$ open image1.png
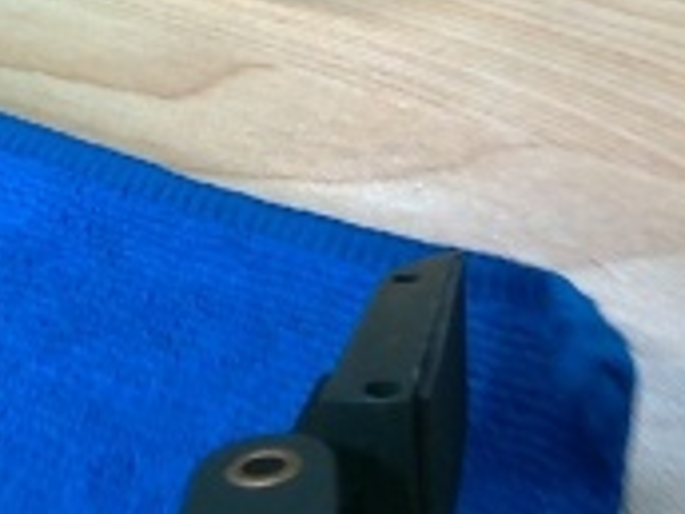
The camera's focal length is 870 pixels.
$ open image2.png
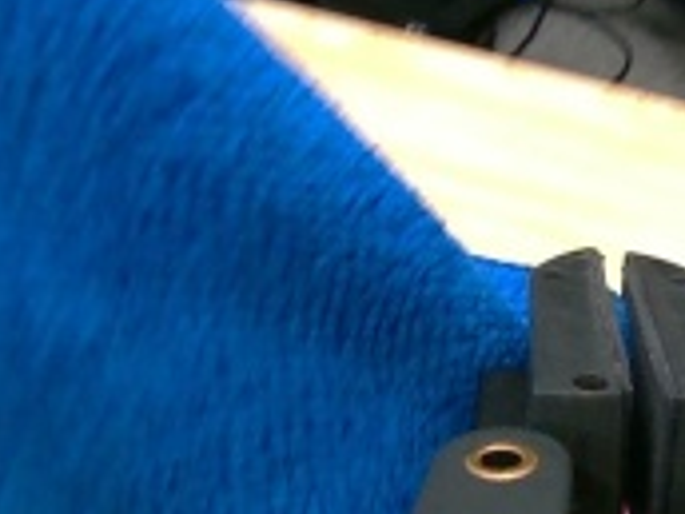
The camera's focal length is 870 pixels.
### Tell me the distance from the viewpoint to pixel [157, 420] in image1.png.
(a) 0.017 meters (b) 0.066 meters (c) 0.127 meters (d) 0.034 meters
(c) 0.127 meters

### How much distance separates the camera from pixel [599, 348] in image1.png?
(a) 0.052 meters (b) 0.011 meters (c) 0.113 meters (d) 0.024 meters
(c) 0.113 meters

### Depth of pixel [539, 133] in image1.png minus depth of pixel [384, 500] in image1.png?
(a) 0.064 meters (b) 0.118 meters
(a) 0.064 meters

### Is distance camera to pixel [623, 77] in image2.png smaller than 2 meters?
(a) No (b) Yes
(b) Yes

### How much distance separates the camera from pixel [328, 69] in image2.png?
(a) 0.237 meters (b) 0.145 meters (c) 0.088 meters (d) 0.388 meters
(d) 0.388 meters

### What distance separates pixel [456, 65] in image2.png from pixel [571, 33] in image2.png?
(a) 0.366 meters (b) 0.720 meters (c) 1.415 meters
(c) 1.415 meters

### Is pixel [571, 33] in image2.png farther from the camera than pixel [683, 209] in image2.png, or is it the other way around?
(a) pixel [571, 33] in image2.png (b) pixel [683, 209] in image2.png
(a) pixel [571, 33] in image2.png

